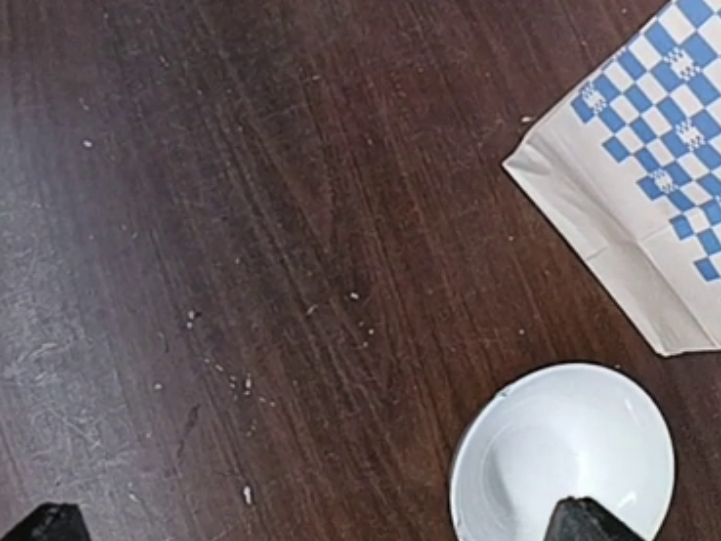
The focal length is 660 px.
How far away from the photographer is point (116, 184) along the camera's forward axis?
366 mm

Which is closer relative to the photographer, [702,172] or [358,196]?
[702,172]

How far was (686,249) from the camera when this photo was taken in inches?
11.00

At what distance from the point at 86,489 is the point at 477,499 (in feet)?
0.690

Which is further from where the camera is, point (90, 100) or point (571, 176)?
point (90, 100)

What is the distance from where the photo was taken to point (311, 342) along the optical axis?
362 millimetres

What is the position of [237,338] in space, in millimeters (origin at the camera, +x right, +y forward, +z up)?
(-67, 359, -38)

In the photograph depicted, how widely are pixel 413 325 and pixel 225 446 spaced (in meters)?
0.122

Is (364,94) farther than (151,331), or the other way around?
(364,94)

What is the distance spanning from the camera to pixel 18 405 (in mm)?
341

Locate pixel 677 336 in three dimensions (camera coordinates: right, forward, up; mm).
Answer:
(178, 346, -41)

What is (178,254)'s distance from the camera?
14.30 inches

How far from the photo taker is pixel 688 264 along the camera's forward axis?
285 mm

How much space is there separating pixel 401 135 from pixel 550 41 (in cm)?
12.3

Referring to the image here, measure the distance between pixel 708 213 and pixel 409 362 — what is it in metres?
0.178

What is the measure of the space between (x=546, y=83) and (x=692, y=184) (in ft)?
0.568

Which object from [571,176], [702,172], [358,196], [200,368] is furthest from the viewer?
[358,196]

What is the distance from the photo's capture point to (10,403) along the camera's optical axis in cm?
34.0

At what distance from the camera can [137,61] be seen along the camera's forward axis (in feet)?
1.242

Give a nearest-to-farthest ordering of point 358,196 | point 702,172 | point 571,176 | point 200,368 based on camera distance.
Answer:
point 702,172 < point 571,176 < point 200,368 < point 358,196

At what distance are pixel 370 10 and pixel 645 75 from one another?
0.217 m

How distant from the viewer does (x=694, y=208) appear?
260 millimetres

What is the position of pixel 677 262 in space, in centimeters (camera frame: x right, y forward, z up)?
(15.1, 29.2, 0.1)
